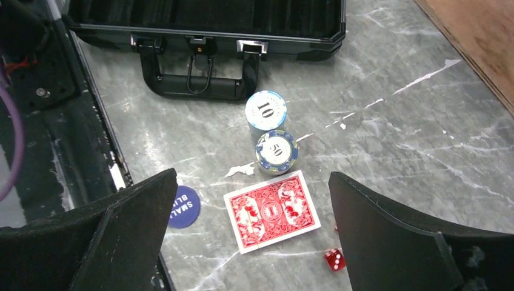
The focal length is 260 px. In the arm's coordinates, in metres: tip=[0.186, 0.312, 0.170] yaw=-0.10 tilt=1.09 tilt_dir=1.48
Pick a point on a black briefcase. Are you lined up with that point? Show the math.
Black briefcase: pixel (248, 30)
Going straight down, the gripper lands at: (260, 190)
Offset right in the picture ~ -0.011 m
Offset up in the picture ~ 0.174 m
Picture right, in the arm's axes = (cos(yaw), sin(yaw)) = (cos(-0.10), sin(-0.10)) = (0.995, -0.100)
Picture up, in the arm's axes = (-sin(yaw), cos(yaw)) = (0.100, 0.995)
Move = offset right * picture right + offset up * picture up = -0.011 * (0.995, -0.100) + 0.174 * (0.100, 0.995) = (0.006, 0.174) m
New position = tip + move = (0.186, 0.312) + (0.006, 0.174) = (0.192, 0.486) m
Distance to move = sqrt(0.006**2 + 0.174**2) = 0.174 m
Lined up (within 0.02 m)? 0.174 >= 0.02, so no
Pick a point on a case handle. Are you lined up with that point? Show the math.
Case handle: pixel (191, 87)
Going straight down, the gripper lands at: (260, 190)
Offset right in the picture ~ -0.080 m
Offset up in the picture ~ 0.119 m
Picture right, in the arm's axes = (cos(yaw), sin(yaw)) = (cos(-0.10), sin(-0.10)) = (0.995, -0.100)
Picture up, in the arm's axes = (-sin(yaw), cos(yaw)) = (0.100, 0.995)
Move = offset right * picture right + offset up * picture up = -0.080 * (0.995, -0.100) + 0.119 * (0.100, 0.995) = (-0.068, 0.126) m
New position = tip + move = (0.186, 0.312) + (-0.068, 0.126) = (0.118, 0.438) m
Distance to move = sqrt((-0.068)**2 + 0.126**2) = 0.143 m
Lined up (within 0.02 m)? 0.143 >= 0.02, so no
